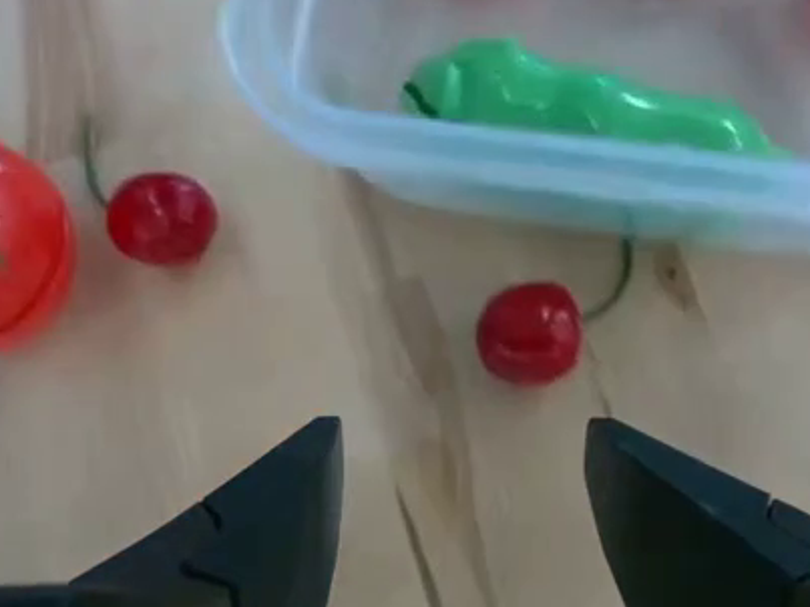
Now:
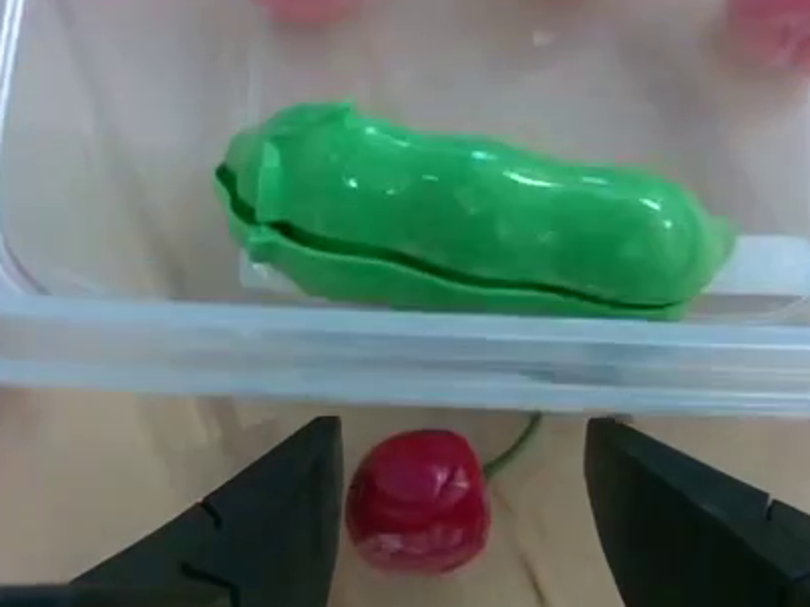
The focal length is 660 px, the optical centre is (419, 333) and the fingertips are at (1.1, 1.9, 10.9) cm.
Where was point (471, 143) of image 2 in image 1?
[597, 73]
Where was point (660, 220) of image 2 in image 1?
[733, 139]
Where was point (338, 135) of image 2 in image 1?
[501, 60]
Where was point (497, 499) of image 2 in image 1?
[586, 346]
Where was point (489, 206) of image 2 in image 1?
[607, 118]
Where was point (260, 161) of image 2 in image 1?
[445, 76]
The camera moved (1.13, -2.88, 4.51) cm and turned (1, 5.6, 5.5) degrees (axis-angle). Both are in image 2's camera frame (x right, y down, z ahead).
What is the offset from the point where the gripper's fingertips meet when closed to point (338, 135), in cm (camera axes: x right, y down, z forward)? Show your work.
In image 1: (501, 60)
Lens distortion: small
With the camera's turn undone = (501, 60) rotated by (-1, -5.6, -5.5) degrees = (410, 71)
Shift in x = 410 - 338 = 72 px
Pixels from centre = 410 - 419 = -9 px
Depth = (focal length × move right - pixels from centre × move ahead) / shift = (660 × 1.13 - (-9) × 4.51) / 72 = (745.8 - (-40.59)) / 72 = 786.39 / 72 = 10.9 cm
Right of the camera = (x - centre x) × depth / focal length = (338 - 419) × 10.9 / 660 = -1.3 cm
Down from the camera = (y - centre y) × depth / focal length = (135 - 333) × 10.9 / 660 = -3.3 cm
Offset = (right, down, depth) - fingertips = (-1.3, -3.3, 10.9) - (1.1, 1.9, 10.9) = (-2.4, -5.2, 0.0) cm
If I closed now, would that point be between the fingertips? no
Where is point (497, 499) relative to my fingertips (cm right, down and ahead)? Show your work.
In image 1: (586, 346)
Lens distortion: small
With the camera's turn undone = (586, 346) rotated by (-1, -5.6, -5.5) degrees = (520, 344)
Shift in y = 344 - 499 = -155 px
Pixels from centre = 344 - 333 = 11 px
Depth = (focal length × move down - pixels from centre × move ahead) / shift = (660 × (-2.88) - 11 × 4.51) / (-155) = (-1900.8 - 49.61) / (-155) = -1950.41 / (-155) = 12.6 cm
Right of the camera = (x - centre x) × depth / focal length = (497 - 419) × 12.6 / 660 = 1.5 cm
Down from the camera = (y - centre y) × depth / focal length = (499 - 333) × 12.6 / 660 = 3.2 cm
Offset = (right, down, depth) - fingertips = (1.5, 3.2, 12.6) - (1.1, 1.9, 10.9) = (0.4, 1.3, 1.7) cm
If I closed now, would that point be between the fingertips? no
